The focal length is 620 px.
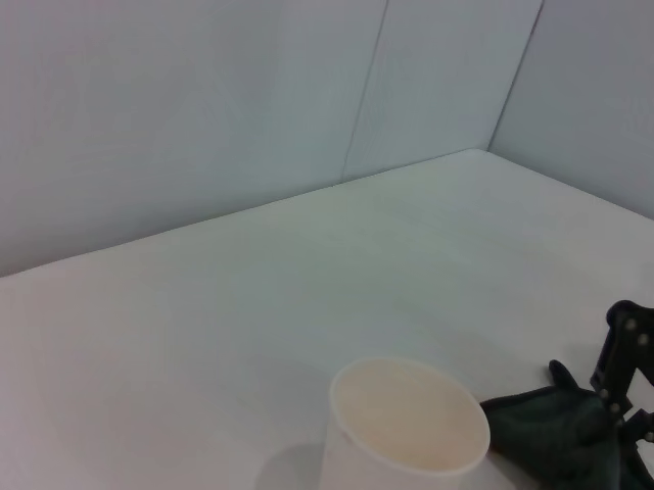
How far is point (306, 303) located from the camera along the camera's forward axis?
1.584 feet

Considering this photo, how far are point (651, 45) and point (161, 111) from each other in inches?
25.54

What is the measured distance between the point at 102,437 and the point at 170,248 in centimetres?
20.3

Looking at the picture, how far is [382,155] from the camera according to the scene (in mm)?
757

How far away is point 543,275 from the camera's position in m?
0.627

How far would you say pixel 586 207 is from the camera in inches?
32.95

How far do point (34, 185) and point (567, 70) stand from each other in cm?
72.6

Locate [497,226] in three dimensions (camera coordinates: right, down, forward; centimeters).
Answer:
(20.1, -2.5, 71.0)

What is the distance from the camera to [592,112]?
0.869m

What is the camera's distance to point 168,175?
520 mm

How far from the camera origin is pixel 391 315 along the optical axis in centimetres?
49.6

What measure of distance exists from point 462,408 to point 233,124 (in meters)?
0.342

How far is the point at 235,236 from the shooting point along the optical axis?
0.549 m

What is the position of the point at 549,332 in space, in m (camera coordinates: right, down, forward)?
(0.194, 0.072, 0.531)

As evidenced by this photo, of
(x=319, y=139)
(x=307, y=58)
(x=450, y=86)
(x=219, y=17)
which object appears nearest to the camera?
(x=219, y=17)

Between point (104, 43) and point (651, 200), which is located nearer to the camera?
point (104, 43)

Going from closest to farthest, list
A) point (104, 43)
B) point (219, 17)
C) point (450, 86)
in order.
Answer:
point (104, 43)
point (219, 17)
point (450, 86)

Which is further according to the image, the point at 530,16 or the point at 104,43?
the point at 530,16

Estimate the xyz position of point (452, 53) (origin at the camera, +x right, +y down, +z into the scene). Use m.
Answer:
(0.159, -0.235, 0.757)

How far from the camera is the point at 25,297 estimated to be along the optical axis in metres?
0.414

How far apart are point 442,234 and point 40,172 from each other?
0.394 m

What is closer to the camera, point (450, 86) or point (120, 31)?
point (120, 31)
